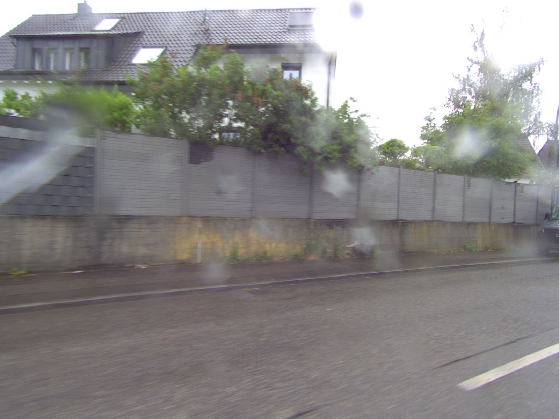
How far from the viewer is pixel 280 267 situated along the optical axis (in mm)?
8346

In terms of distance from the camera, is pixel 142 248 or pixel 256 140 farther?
pixel 256 140

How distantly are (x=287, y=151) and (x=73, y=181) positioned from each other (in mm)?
5402

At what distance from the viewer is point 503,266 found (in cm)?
1089

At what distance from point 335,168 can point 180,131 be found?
4907mm

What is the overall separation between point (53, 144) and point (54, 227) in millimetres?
1603

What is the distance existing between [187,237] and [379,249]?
21.6ft

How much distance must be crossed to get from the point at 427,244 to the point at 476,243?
10.4ft

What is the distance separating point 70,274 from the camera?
662cm

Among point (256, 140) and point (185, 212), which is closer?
point (185, 212)

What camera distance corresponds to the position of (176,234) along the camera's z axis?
7.95m

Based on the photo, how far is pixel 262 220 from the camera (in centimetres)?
924

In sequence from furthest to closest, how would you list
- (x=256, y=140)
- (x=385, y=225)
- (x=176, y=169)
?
(x=385, y=225) > (x=256, y=140) > (x=176, y=169)

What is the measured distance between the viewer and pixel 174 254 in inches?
311

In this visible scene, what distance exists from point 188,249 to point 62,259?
2613 mm

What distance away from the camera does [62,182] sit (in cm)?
674

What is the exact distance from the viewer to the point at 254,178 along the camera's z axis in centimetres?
916

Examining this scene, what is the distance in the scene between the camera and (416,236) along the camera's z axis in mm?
12636

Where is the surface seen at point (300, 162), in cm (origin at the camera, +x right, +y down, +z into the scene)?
(58, -126, 974)

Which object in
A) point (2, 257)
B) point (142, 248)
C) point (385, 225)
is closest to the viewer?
point (2, 257)

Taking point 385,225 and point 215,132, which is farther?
point 385,225

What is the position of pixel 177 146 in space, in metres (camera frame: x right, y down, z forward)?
(-2.42, -1.45, 8.04)

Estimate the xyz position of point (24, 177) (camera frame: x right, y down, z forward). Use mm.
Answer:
(-4927, -588, 6397)
